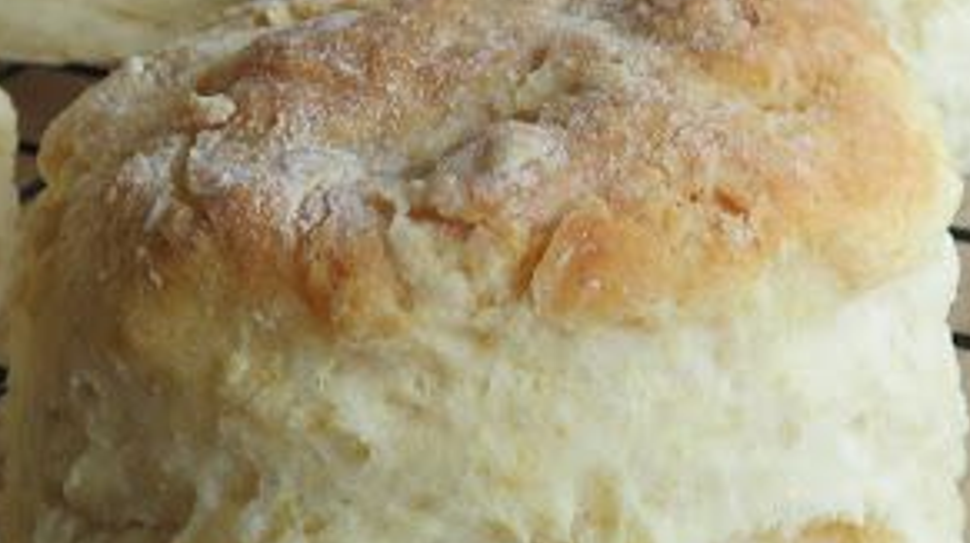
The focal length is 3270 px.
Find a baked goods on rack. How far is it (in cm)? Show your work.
Location: (498, 391)
Opposite edges: (5, 444), (951, 344)
Size in the image = sqrt((951 - 5)^2 + (444 - 344)^2) = 951 px
True size: about 6.5 cm
Distance = focal length * true size / size in the image = 3270 * 6.5 / 951 = 22.4 cm
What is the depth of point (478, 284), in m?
0.217
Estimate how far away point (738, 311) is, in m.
0.219
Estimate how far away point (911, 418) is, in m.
0.232
